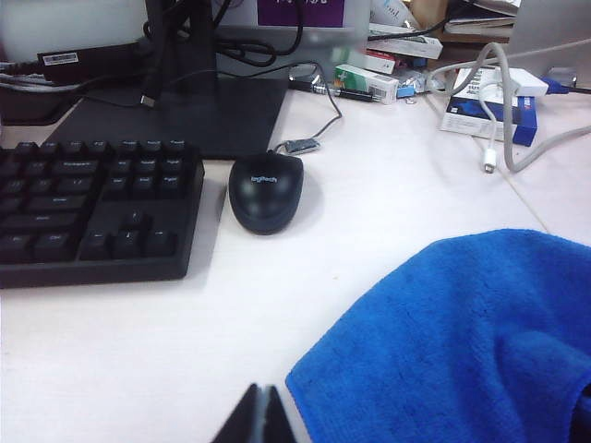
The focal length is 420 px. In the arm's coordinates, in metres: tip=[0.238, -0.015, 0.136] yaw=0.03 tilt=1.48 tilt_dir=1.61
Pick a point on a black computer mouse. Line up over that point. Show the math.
Black computer mouse: at (266, 191)
Where the gripper would land: below the picture
Offset right in the picture ≈ -0.023 m
Offset up in the picture ≈ 0.225 m
Picture right, in the arm's axes = (cos(yaw), sin(yaw)) = (cos(0.03), sin(0.03)) = (1.000, 0.030)
Picture up, in the arm's axes = (-sin(yaw), cos(yaw)) = (-0.030, 1.000)
Move = offset right × picture right + offset up × picture up = -0.023 × (1.000, 0.030) + 0.225 × (-0.030, 1.000) = (-0.030, 0.224) m
Goal = tip + move = (0.238, -0.015) + (-0.030, 0.224) = (0.208, 0.209) m
Distance to move = √((-0.030)² + 0.224²) = 0.226 m
Lined up to begin with (within 0.02 m)? 0.226 ≥ 0.02, so no
